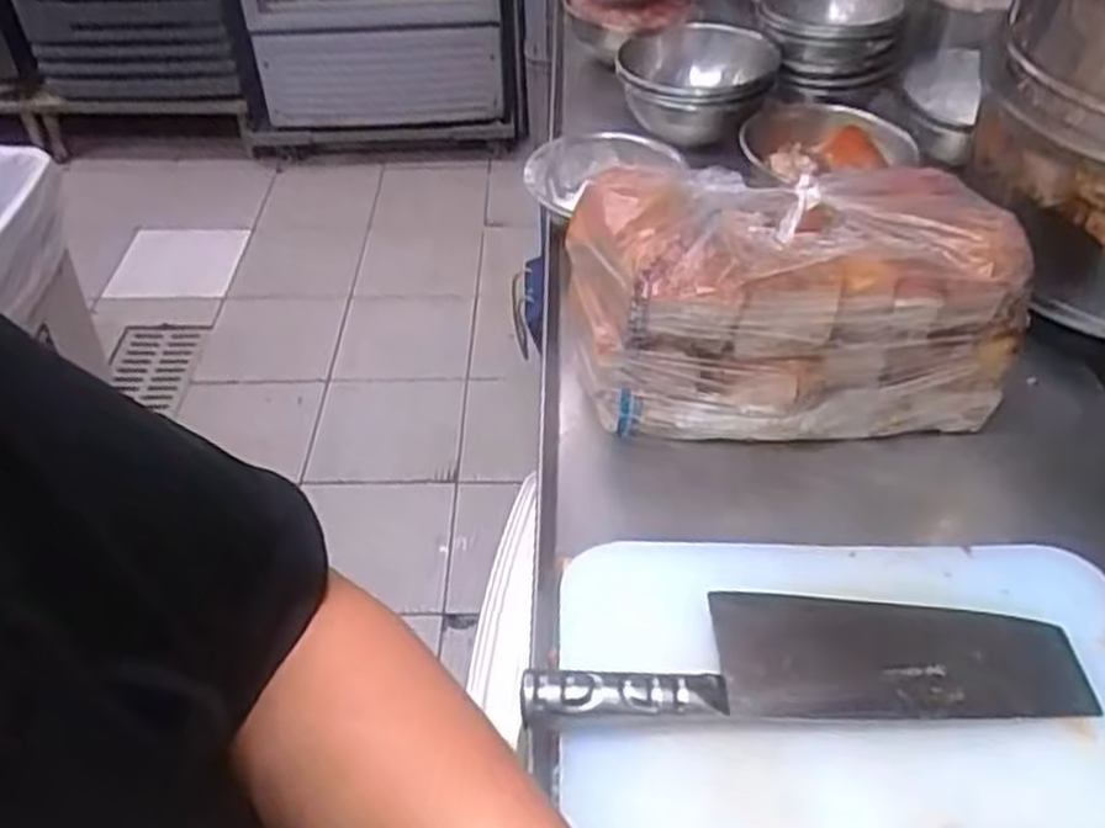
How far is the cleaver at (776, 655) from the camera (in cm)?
55.3
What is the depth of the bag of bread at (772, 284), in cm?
71.5
